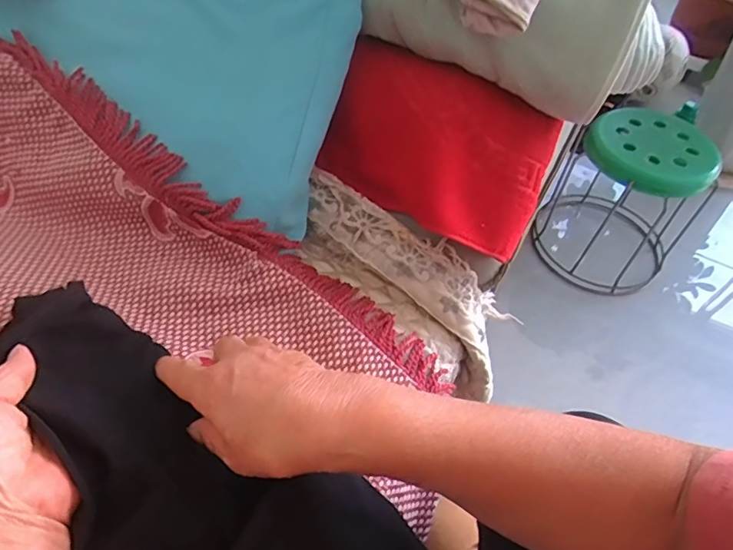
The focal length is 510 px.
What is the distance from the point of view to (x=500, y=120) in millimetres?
454

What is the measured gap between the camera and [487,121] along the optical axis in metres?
0.449

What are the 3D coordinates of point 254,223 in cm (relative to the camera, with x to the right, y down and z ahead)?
(-9.8, -4.6, 44.5)

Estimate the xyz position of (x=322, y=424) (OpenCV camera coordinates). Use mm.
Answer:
(-23, 79, 267)

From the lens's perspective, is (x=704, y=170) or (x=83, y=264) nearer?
(x=83, y=264)

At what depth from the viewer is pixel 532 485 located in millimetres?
275

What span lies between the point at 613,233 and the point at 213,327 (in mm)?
1064

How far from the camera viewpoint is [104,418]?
1.031 feet

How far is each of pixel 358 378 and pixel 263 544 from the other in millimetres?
122

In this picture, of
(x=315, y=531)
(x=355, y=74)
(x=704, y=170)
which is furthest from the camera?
(x=704, y=170)

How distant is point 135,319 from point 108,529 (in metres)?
0.179

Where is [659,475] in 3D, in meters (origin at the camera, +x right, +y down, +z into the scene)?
(0.160, 0.110, 0.277)

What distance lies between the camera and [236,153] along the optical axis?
1.397ft

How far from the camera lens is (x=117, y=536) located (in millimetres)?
281

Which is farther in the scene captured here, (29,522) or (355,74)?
(355,74)

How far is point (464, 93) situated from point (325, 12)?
135mm

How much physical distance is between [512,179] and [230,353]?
0.283 m

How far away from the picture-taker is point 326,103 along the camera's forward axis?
0.444m

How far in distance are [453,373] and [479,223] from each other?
0.142 m

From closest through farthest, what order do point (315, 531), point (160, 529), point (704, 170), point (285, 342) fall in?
point (160, 529) < point (315, 531) < point (285, 342) < point (704, 170)

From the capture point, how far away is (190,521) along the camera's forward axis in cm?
30.1

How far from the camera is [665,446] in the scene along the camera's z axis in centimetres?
29.3
